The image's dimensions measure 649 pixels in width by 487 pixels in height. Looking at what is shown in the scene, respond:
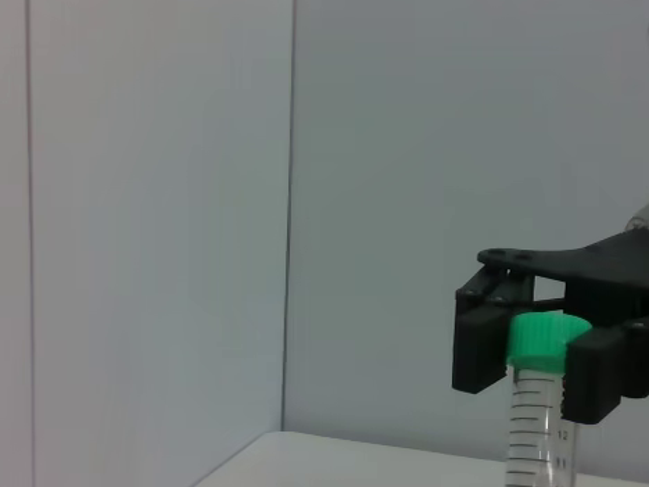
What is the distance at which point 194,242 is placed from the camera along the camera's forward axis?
0.678 m

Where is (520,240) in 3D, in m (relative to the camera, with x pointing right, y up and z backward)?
(0.183, 0.003, -0.786)

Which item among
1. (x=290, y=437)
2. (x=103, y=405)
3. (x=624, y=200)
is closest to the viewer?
(x=103, y=405)

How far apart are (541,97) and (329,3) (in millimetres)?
219

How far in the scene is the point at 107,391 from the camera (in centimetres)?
58.3

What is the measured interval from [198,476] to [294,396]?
175mm

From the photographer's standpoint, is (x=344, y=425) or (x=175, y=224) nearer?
(x=175, y=224)

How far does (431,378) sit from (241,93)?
12.97 inches

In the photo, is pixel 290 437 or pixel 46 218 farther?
pixel 290 437

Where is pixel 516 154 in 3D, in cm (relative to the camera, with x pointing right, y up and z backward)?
(17.7, 8.2, -77.8)

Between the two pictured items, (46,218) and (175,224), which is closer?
(46,218)

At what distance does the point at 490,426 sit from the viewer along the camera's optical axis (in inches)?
32.16

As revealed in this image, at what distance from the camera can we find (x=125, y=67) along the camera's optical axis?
1.881ft

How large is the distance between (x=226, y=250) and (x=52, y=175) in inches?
9.39

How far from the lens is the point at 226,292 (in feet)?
2.425

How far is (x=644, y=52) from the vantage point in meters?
0.736

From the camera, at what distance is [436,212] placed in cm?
80.7

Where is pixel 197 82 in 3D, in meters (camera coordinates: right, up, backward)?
(-0.098, 0.124, -0.662)

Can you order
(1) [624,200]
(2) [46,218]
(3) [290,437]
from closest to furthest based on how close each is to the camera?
(2) [46,218]
(1) [624,200]
(3) [290,437]

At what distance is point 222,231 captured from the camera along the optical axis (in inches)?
28.48

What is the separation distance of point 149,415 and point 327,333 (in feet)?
0.852

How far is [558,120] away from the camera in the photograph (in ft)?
2.506

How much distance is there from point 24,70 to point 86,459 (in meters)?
0.256
